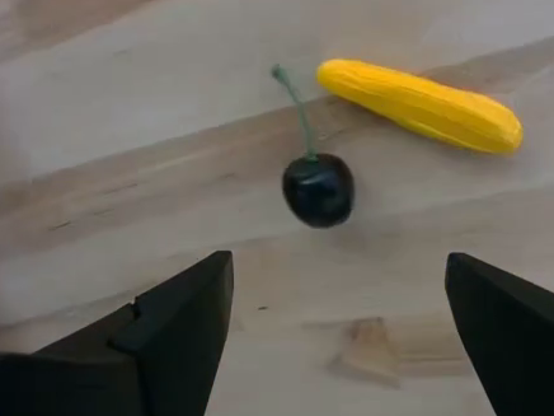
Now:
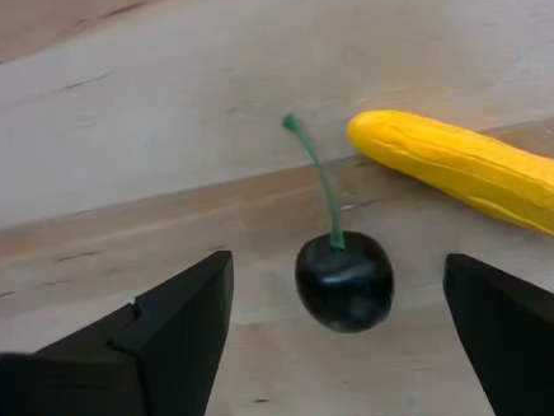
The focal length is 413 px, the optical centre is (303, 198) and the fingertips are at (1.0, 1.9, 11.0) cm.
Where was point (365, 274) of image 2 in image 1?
[331, 177]
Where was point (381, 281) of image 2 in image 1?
[344, 182]
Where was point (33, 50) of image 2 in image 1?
[92, 28]
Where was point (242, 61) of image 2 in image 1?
[244, 31]
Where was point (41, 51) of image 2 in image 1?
[97, 28]
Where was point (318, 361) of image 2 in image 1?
[308, 269]
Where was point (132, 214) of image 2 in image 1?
[165, 150]
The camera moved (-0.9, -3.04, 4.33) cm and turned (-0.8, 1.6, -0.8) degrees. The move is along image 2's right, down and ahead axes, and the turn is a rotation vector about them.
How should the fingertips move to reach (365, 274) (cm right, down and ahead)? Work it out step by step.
Match in image 1: (331, 177)
Lens distortion: small
Without the rotation = (331, 177) rotated by (0.8, -1.6, 0.8) degrees = (320, 172)
Parallax in y = 172 - 274 = -102 px
Pixels from centre = 172 - 198 = -26 px
Depth = (focal length · move down - pixels from centre · move ahead) / parallax = (413 · (-3.04) - (-26) · 4.33) / (-102) = (-1255.52 - (-112.58)) / (-102) = -1142.94 / (-102) = 11.2 cm
Right of the camera = (x - centre x) · depth / focal length = (365 - 303) · 11.2 / 413 = 1.7 cm
Down from the camera = (y - centre y) · depth / focal length = (274 - 198) · 11.2 / 413 = 2.1 cm
From the fingertips = (right, down, depth) - fingertips = (1.7, 2.1, 11.2) - (1.0, 1.9, 11.0) = (0.7, 0.2, 0.2) cm
If I closed now, would that point be between the fingertips? yes
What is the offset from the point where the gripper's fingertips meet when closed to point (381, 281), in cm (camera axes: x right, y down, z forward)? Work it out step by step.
Match in image 1: (344, 182)
Lens distortion: small
Without the rotation = (344, 182) rotated by (0.8, -1.6, 0.8) degrees = (333, 177)
Parallax in y = 177 - 281 = -104 px
Pixels from centre = 177 - 198 = -21 px
Depth = (focal length · move down - pixels from centre · move ahead) / parallax = (413 · (-3.04) - (-21) · 4.33) / (-104) = (-1255.52 - (-90.93)) / (-104) = -1164.59 / (-104) = 11.2 cm
Right of the camera = (x - centre x) · depth / focal length = (381 - 303) · 11.2 / 413 = 2.1 cm
Down from the camera = (y - centre y) · depth / focal length = (281 - 198) · 11.2 / 413 = 2.3 cm
From the fingertips = (right, down, depth) - fingertips = (2.1, 2.3, 11.2) - (1.0, 1.9, 11.0) = (1.1, 0.4, 0.2) cm
If I closed now, would that point be between the fingertips? yes
